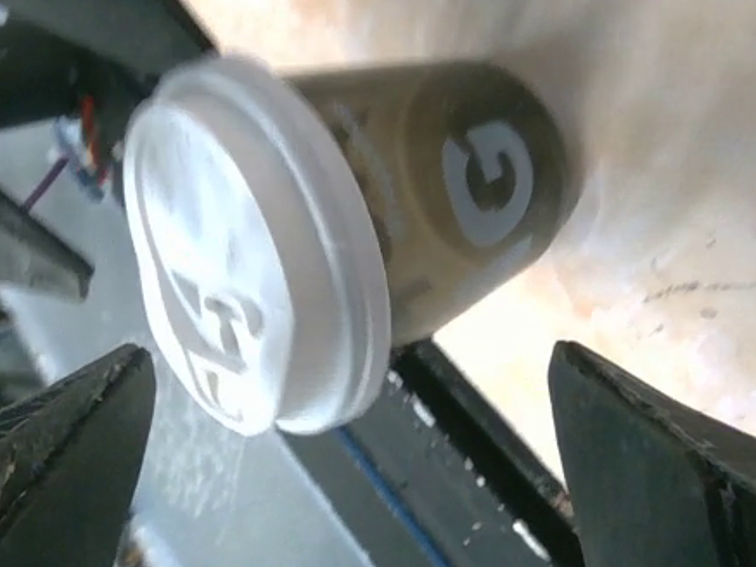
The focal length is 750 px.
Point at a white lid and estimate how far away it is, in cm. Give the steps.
Position in the image: (265, 291)
Endpoints: (219, 57), (293, 430)
Apparent span = √((293 − 219)² + (430 − 57)²) = 380 px
Actual span ≈ 8.2 cm
Distance from the camera = focal length × actual span / apparent span = 750 × 8.2 / 380 = 16.2 cm
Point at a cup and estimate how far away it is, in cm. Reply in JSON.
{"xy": [346, 196], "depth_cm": 14.3}
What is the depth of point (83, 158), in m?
0.513
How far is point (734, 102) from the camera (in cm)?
16.9
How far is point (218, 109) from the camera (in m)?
0.150
